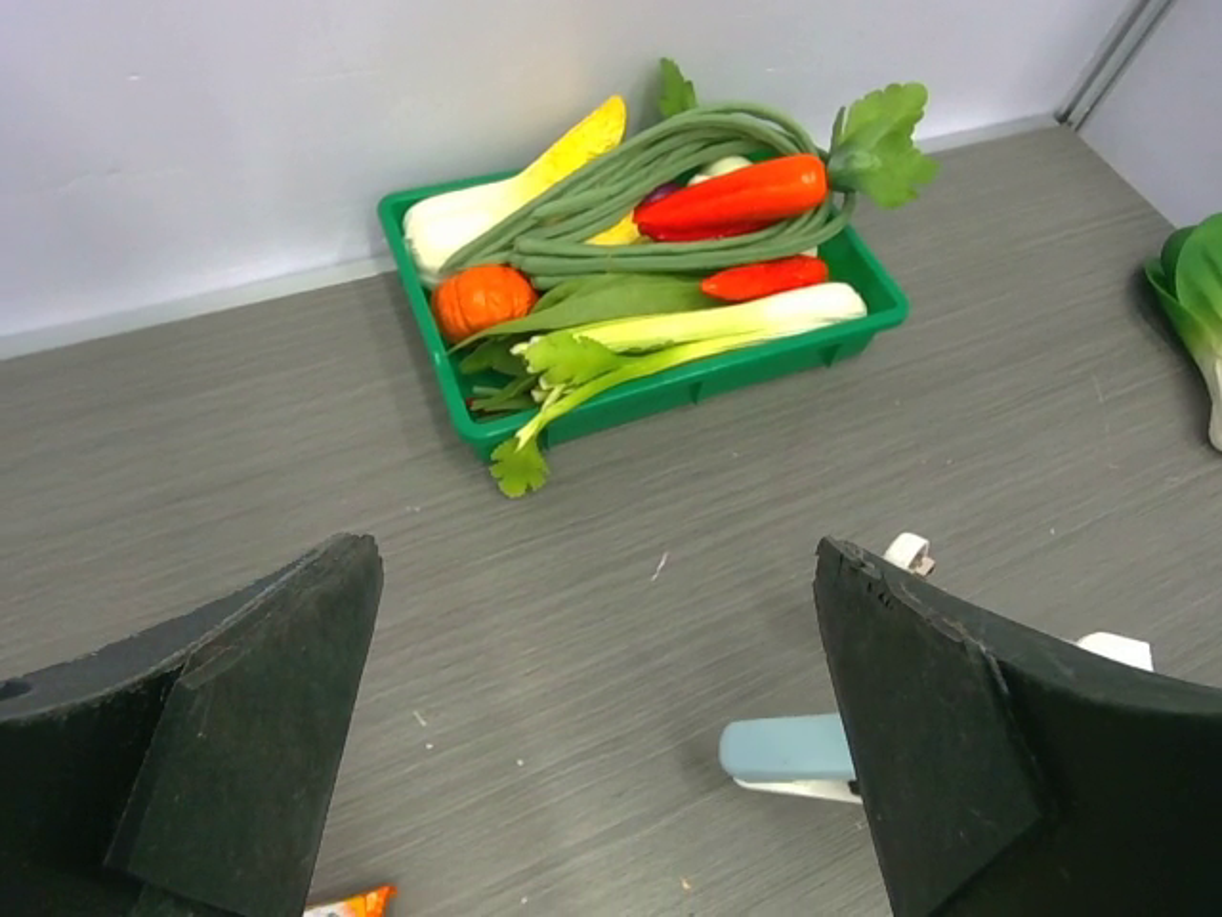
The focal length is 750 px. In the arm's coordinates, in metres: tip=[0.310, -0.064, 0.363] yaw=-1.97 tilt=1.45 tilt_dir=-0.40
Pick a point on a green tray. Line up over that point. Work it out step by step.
Green tray: at (690, 383)
Where the gripper would land: (559, 811)
Gap right in the picture ≈ 0.084 m
Gap up in the picture ≈ 0.275 m
Picture right, in the arm's axes = (cos(yaw), sin(yaw)) = (cos(-1.97), sin(-1.97)) = (-0.389, -0.921)
Picture up, in the arm's axes = (-sin(yaw), cos(yaw)) = (0.921, -0.389)
Move = gap right × picture right + gap up × picture up = 0.084 × (-0.389, -0.921) + 0.275 × (0.921, -0.389) = (0.221, -0.184) m
Target = tip + move = (0.310, -0.064) + (0.221, -0.184) = (0.531, -0.248) m
Distance to move = √(0.221² + (-0.184)²) = 0.288 m
Lined up before the move (within 0.02 m)? 0.288 ≥ 0.02, so no
